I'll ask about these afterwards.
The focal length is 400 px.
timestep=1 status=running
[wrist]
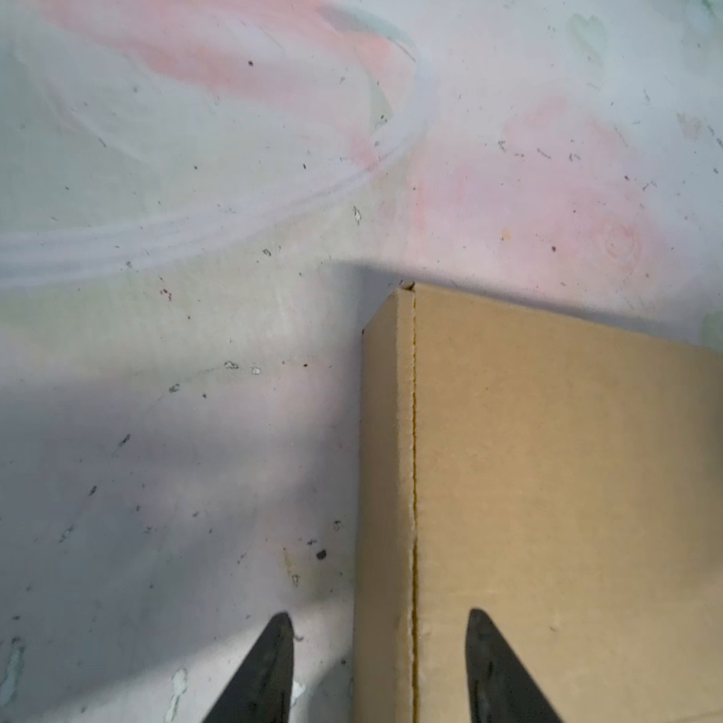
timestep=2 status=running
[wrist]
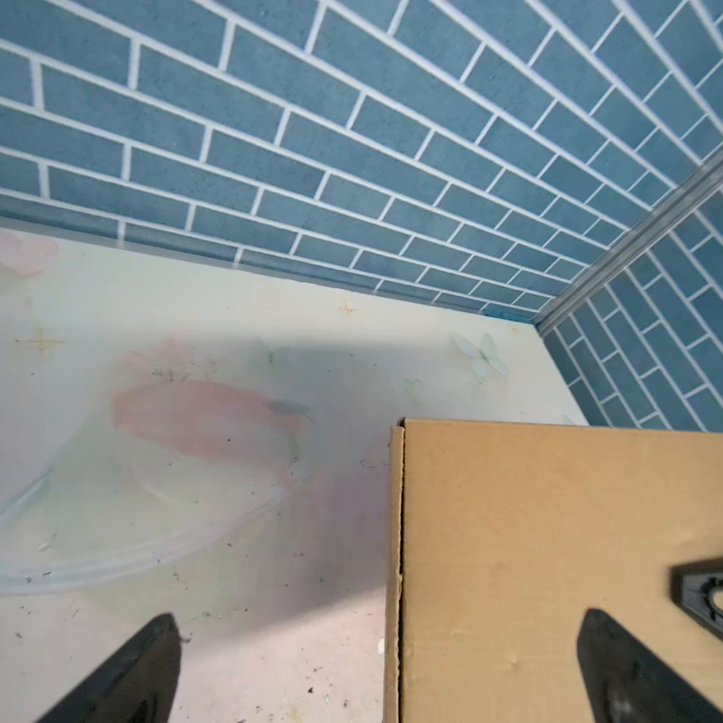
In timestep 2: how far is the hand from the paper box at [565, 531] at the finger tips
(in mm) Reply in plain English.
Estimated at 147 mm.
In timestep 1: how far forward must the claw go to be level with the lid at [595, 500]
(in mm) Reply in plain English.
I'd say 57 mm.
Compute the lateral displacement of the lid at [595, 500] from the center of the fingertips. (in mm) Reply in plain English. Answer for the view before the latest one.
Maybe 84 mm right.
